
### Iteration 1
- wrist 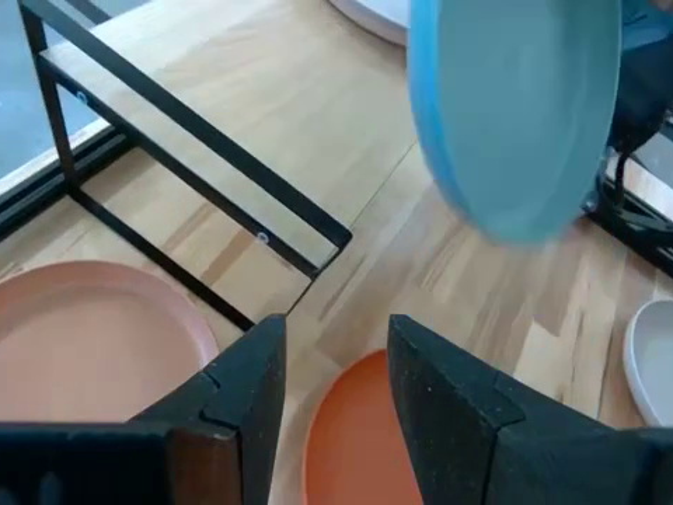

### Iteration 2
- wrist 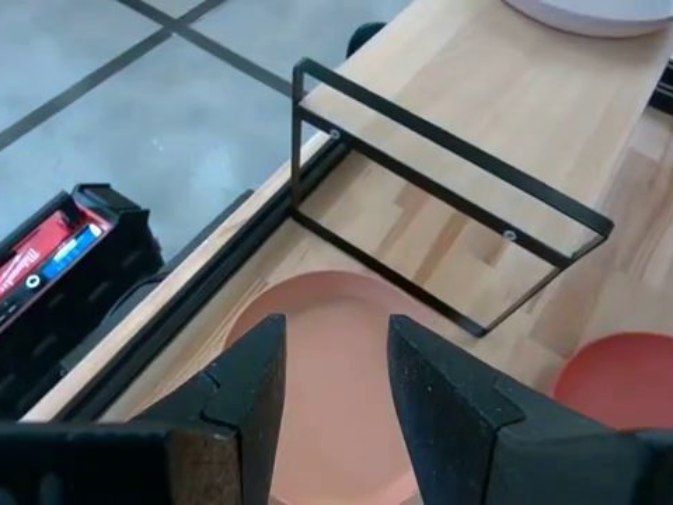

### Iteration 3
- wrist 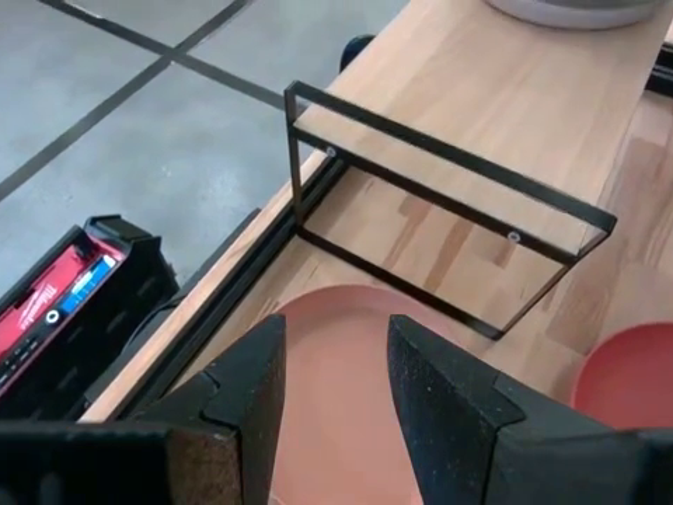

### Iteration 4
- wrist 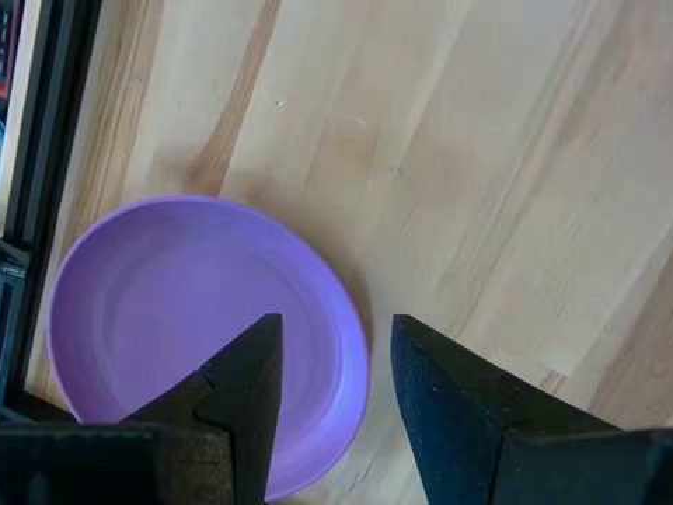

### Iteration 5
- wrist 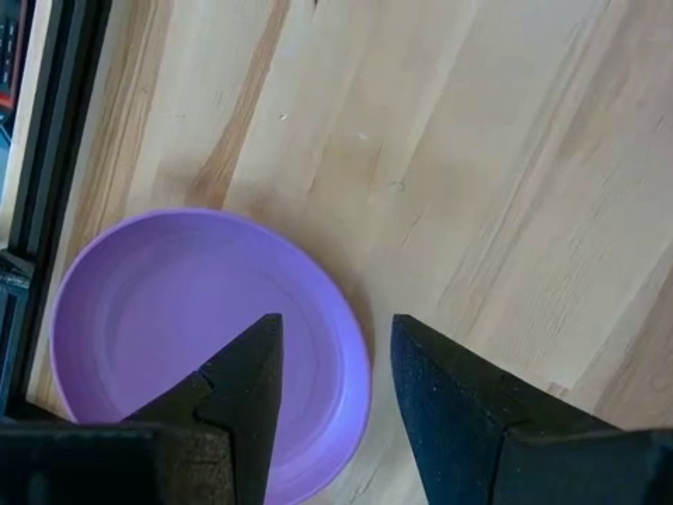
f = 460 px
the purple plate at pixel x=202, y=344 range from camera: 28.2 centimetres.
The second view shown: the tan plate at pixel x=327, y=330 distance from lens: 38.5 centimetres.
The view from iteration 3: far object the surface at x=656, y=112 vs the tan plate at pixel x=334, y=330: The surface at x=656, y=112.
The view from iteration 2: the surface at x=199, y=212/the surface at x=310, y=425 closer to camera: The surface at x=310, y=425.
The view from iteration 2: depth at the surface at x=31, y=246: 89.8 centimetres.
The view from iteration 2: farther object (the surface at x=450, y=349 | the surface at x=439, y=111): The surface at x=439, y=111.
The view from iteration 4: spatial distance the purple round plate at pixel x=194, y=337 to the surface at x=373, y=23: 20.7 centimetres.
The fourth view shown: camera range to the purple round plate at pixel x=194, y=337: 28.2 centimetres.
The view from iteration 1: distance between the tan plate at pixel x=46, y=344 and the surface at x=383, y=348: 26.4 centimetres.
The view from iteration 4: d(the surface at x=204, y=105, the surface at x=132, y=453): 24.1 centimetres.
